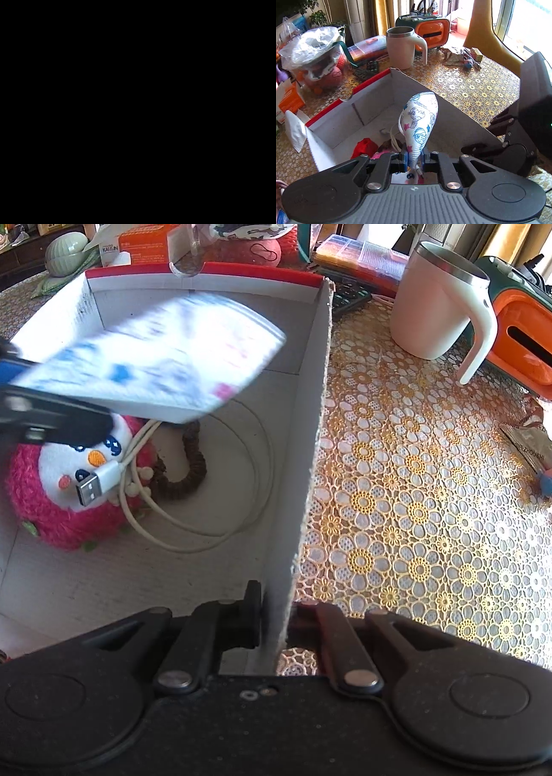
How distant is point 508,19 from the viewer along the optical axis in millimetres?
693

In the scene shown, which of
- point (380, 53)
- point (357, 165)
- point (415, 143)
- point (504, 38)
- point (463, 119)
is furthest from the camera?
point (504, 38)

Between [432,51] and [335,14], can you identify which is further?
[335,14]

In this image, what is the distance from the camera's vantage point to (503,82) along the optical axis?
414 mm

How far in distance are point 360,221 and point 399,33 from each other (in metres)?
0.470

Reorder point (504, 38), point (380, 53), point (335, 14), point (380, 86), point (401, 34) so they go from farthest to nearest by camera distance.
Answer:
point (335, 14)
point (504, 38)
point (380, 53)
point (401, 34)
point (380, 86)

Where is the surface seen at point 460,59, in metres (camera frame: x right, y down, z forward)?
(0.176, -0.198, 0.463)

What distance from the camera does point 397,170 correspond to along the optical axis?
90 mm

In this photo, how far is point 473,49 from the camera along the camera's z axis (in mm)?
498

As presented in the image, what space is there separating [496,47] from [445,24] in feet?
1.655

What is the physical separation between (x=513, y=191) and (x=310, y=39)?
0.466 m

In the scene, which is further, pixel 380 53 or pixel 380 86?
pixel 380 53

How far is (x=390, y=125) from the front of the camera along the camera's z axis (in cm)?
30.4

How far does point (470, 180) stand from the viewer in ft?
0.212

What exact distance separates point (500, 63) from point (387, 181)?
97.8 cm

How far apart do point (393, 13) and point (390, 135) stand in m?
1.567

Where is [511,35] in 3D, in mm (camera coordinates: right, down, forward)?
(1792, -1414, 1710)

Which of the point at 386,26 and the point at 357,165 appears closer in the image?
the point at 357,165

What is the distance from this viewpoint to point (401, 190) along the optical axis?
56 millimetres

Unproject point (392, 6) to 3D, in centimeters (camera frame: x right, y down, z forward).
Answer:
(-24.0, -120.6, 118.8)

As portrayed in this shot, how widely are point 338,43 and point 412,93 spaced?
0.265 metres

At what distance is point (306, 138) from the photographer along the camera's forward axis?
27.6 cm

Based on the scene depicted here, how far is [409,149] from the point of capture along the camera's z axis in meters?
0.116
